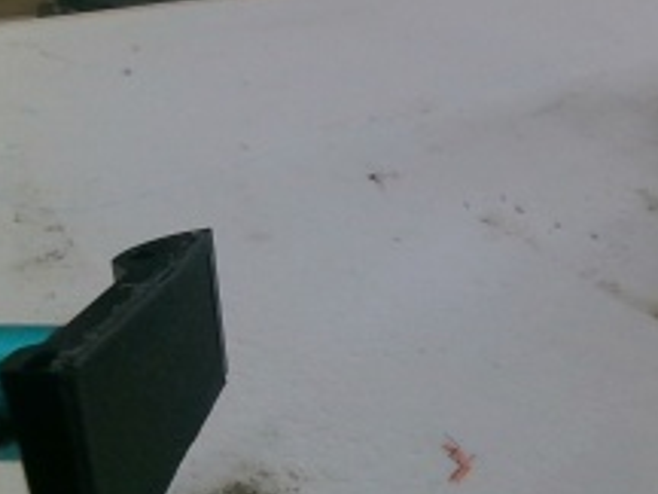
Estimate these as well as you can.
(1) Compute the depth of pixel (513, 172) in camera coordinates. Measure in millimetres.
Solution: 279 mm
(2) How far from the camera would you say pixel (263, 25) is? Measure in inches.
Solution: 17.3 in
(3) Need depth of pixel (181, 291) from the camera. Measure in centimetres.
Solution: 8.7 cm
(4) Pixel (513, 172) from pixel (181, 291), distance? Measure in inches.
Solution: 8.6 in
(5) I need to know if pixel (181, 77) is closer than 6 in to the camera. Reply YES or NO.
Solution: NO
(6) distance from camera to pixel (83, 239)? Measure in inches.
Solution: 8.9 in
